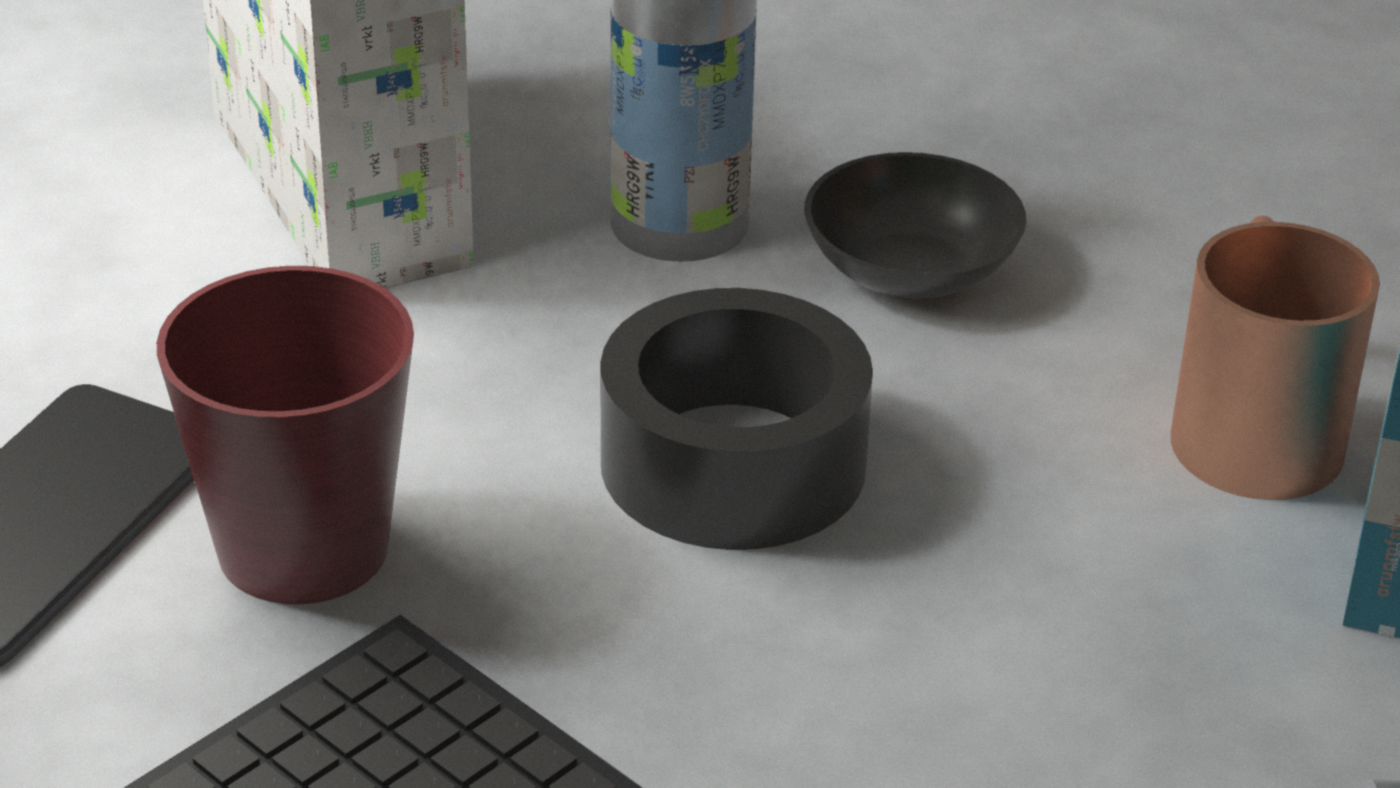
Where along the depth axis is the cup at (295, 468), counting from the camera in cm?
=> 100.0
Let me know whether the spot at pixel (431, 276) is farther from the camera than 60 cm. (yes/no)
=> yes
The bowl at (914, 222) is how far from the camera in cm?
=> 125.1
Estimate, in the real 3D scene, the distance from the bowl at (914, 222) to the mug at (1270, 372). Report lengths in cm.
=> 22.4
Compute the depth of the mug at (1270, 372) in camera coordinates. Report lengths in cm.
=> 107.5
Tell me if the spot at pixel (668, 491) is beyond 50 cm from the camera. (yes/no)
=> yes
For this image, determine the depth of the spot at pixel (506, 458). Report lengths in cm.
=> 112.3
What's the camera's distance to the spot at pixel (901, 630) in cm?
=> 104.7
